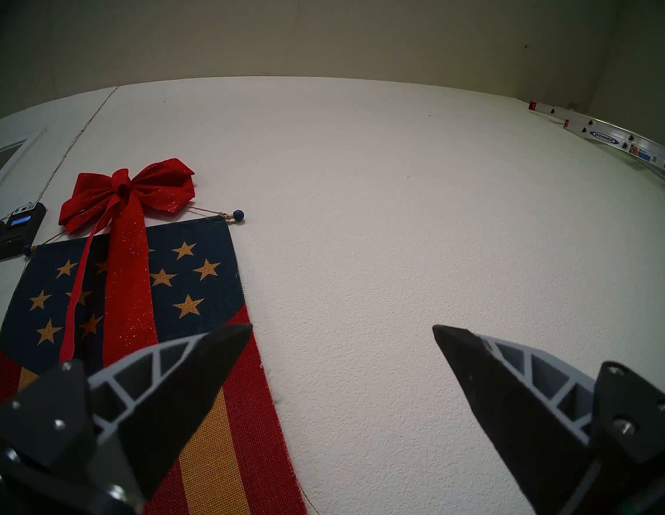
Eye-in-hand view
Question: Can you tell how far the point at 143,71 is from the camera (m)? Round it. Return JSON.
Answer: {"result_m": 1.24}

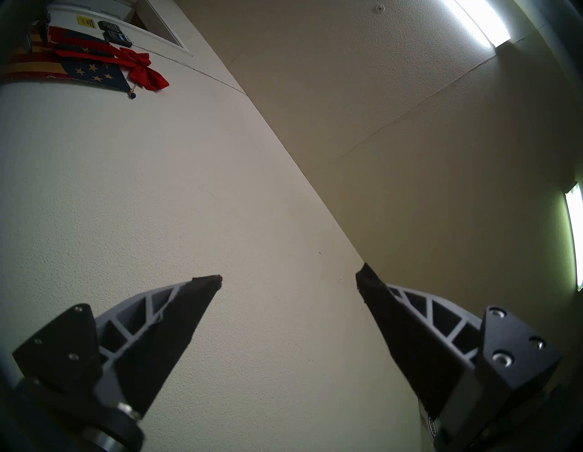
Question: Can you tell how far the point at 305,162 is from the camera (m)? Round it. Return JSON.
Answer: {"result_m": 1.89}

